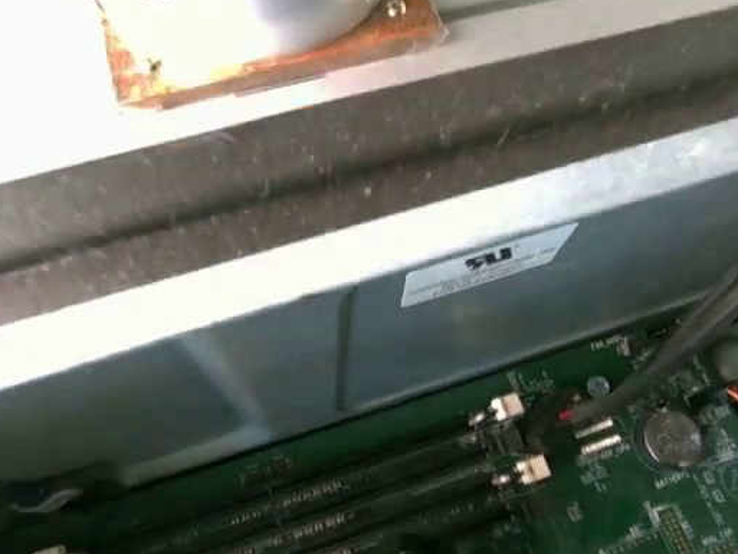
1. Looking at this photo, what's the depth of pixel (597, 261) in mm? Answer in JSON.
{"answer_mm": 120}
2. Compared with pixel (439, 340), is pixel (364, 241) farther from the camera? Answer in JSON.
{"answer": false}
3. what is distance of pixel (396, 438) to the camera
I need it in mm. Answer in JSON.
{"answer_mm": 189}
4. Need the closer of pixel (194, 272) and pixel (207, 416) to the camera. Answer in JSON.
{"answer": "pixel (194, 272)"}
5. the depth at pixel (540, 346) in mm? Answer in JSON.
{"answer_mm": 196}
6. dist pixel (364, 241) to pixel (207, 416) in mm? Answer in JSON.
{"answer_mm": 110}
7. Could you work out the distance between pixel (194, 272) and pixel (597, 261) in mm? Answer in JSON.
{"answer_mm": 94}
